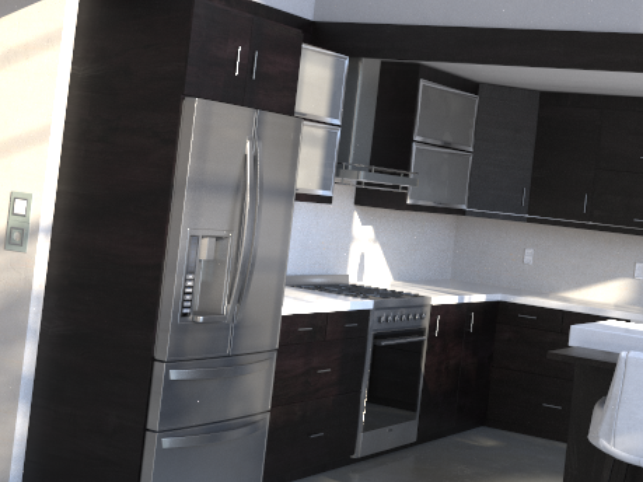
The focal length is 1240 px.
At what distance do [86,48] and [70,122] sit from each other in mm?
329

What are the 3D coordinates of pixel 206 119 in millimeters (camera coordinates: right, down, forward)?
(-477, -506, 5168)

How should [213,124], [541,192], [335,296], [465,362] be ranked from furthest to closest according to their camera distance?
[541,192], [465,362], [335,296], [213,124]

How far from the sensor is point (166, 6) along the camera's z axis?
517cm

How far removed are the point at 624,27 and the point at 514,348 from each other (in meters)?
2.70

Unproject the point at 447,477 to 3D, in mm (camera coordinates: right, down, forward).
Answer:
(673, 1250, 6691)

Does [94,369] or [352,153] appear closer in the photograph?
[94,369]

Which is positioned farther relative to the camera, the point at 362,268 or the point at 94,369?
the point at 362,268

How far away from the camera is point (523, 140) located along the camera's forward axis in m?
8.44

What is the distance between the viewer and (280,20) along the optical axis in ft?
22.1

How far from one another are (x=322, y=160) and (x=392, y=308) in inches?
36.4

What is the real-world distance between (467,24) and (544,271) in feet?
8.90

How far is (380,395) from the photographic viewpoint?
6879 mm

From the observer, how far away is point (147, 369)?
518 cm

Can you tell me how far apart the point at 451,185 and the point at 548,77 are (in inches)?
39.2

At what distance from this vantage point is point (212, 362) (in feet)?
17.7

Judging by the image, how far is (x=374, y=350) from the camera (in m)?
6.76

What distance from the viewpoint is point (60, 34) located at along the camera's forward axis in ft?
17.6

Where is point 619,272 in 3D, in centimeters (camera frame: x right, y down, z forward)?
(205, 22, 850)

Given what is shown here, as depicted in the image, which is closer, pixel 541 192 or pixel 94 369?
pixel 94 369

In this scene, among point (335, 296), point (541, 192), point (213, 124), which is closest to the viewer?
point (213, 124)

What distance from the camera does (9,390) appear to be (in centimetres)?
545

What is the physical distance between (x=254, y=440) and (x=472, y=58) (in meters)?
2.30
